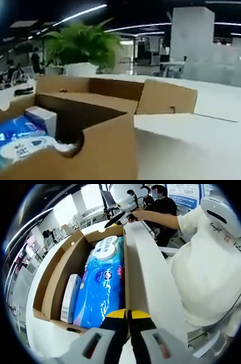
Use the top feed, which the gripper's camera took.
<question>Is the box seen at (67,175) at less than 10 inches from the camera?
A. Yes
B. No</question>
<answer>A. Yes</answer>
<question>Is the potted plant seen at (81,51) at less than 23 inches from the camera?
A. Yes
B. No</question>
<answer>B. No</answer>
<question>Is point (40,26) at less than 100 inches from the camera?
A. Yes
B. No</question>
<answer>B. No</answer>
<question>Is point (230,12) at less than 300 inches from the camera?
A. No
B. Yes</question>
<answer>B. Yes</answer>
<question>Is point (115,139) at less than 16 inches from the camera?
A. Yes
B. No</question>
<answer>A. Yes</answer>
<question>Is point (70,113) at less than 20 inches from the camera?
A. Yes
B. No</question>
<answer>A. Yes</answer>
